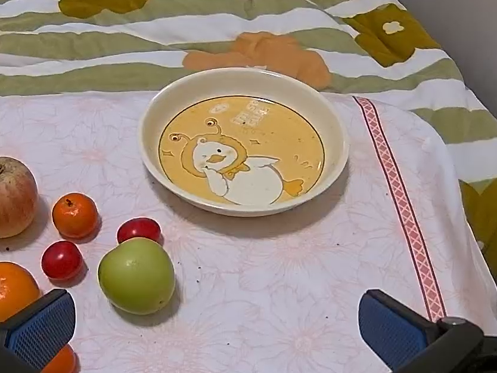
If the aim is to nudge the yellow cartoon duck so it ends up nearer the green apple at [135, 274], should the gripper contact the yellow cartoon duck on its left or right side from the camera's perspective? Right
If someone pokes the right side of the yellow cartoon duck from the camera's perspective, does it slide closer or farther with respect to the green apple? Closer
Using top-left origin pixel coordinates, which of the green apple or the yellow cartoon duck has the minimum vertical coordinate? The yellow cartoon duck
